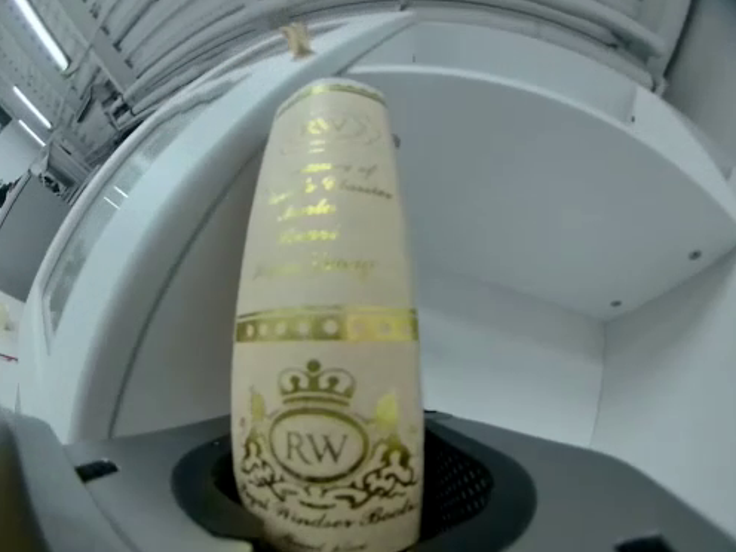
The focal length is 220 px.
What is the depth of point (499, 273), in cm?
26.9
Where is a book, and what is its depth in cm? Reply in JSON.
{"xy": [325, 364], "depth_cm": 5.5}
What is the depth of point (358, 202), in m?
0.066
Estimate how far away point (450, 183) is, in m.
0.185
